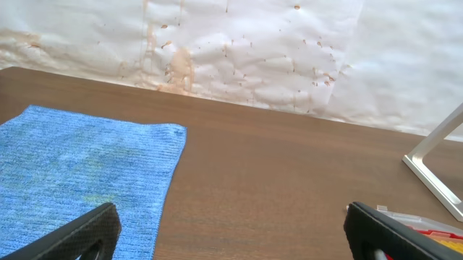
Suppose the image is mirrored across its horizontal midline. Is the cloth at (72,166) then left or right of centre?
Options: left | right

left

Relative to the tip box at (423,225), is steering to the left a move away from or toward it?
Options: toward | away from

away from

